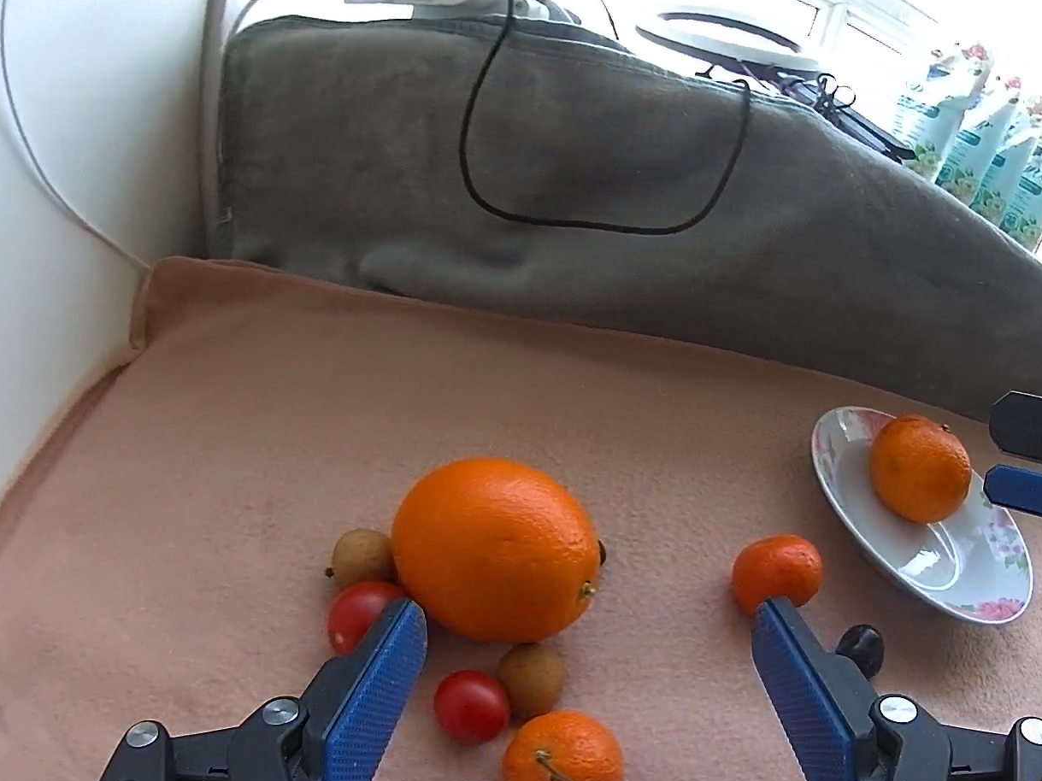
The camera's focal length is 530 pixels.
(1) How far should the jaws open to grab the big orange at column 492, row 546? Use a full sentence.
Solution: Edge to edge, the big orange at column 492, row 546 spans 2.8 inches.
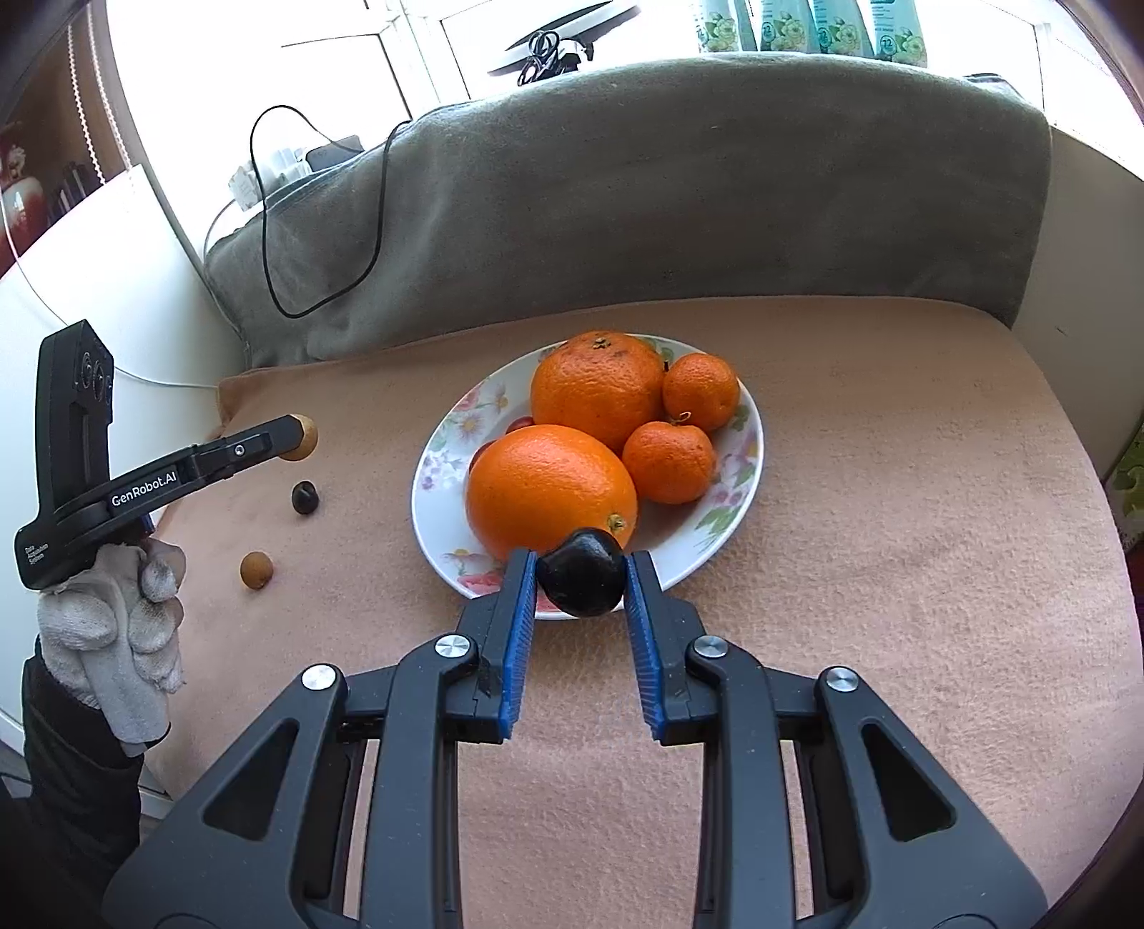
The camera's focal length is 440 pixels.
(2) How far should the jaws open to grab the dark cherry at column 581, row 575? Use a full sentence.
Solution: Edge to edge, the dark cherry at column 581, row 575 spans 0.9 inches.
